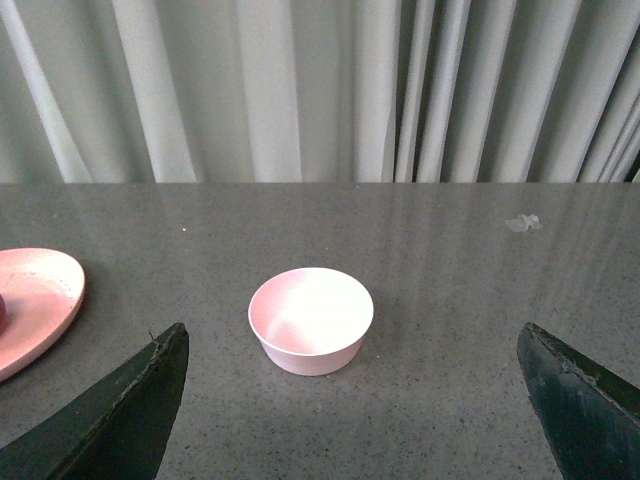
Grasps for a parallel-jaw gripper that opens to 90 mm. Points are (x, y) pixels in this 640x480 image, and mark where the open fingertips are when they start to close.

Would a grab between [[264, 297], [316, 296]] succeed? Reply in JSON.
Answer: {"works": false, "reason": "finger_hits_object"}

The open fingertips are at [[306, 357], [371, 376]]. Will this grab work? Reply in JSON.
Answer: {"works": false, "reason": "slips"}

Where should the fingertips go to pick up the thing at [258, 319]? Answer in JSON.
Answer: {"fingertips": [[333, 341], [342, 395]]}

